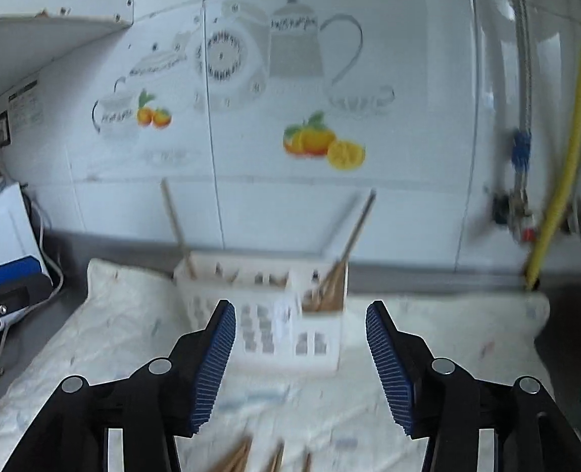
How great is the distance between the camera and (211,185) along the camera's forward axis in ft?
1.375

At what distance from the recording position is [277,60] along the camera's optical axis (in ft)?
1.066

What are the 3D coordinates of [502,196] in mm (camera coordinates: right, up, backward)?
(261, 47, -317)

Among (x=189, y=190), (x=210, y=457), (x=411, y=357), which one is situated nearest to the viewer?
(x=411, y=357)

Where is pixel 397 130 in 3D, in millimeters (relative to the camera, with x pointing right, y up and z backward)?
(123, 121, -328)

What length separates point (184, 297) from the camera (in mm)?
350

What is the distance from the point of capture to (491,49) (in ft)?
0.827

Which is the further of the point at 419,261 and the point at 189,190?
the point at 189,190

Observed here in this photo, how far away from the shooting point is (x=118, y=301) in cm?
50.4

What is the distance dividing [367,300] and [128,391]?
1.190ft

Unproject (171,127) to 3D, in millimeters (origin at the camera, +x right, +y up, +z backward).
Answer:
(-168, 151, -395)

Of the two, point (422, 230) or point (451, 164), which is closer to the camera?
point (451, 164)

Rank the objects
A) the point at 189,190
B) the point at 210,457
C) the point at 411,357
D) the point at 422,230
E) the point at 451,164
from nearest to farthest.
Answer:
the point at 411,357, the point at 210,457, the point at 451,164, the point at 422,230, the point at 189,190

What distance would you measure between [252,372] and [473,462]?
37.2 cm

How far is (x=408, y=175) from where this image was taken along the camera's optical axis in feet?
1.139

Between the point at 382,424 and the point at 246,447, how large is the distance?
0.153 meters

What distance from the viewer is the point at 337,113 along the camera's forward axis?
33.7 centimetres

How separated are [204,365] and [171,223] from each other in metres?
0.422

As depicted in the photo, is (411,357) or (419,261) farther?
(419,261)

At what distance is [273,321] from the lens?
0.334 metres

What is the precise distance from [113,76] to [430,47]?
44.4 centimetres

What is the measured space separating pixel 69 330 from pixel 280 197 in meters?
0.441

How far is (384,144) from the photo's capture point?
33.9 cm
